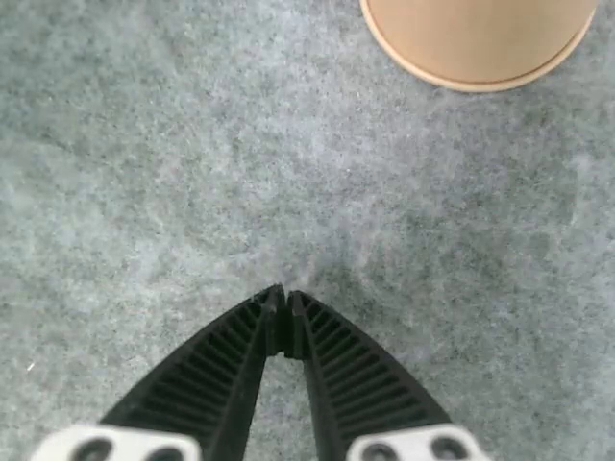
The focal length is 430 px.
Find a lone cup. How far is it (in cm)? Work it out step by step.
Location: (480, 39)
Edge pixels: (381, 46), (576, 46)
Apparent size = 576 - 381 = 195 px
Physical size: about 6.1 cm
Depth = focal length * physical size / apparent size = 430 * 6.1 / 195 = 13.5 cm
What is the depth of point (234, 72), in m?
0.143
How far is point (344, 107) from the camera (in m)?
0.142
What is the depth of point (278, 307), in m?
0.121
